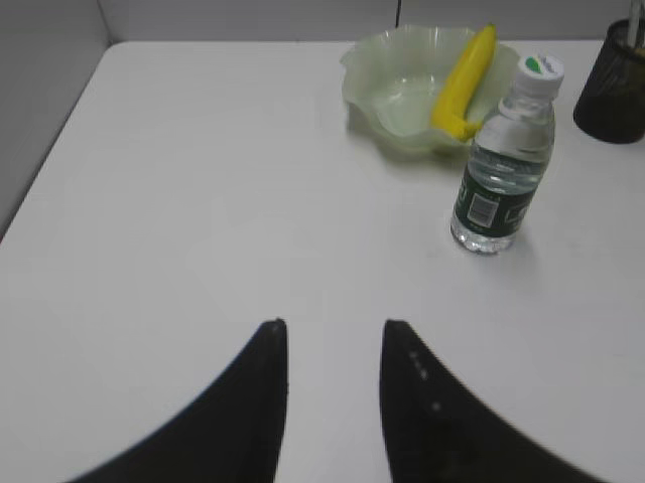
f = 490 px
will need to grip the bottle at (503, 171), how wide is it
Report lengths in centimeters. Round it. Say it as you would aloud. six centimetres
Work out how far the bottle at (503, 171) is from the camera's viewpoint. Report lengths in centimeters. Round it. Say it as you would aloud. thirty-eight centimetres
